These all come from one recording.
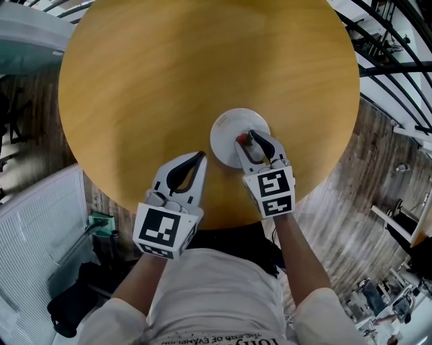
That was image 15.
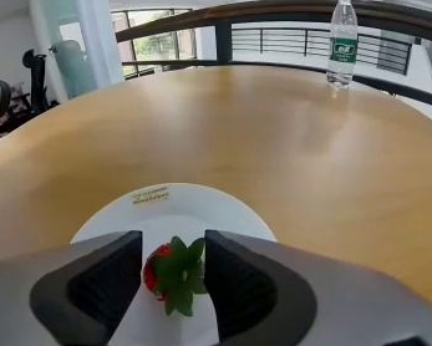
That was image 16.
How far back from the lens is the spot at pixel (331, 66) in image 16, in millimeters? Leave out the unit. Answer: 382
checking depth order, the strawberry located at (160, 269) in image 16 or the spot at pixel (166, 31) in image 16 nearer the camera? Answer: strawberry located at (160, 269) in image 16
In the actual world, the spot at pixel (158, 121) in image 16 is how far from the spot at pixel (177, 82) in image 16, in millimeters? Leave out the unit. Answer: 266
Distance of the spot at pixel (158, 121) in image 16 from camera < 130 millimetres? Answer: no
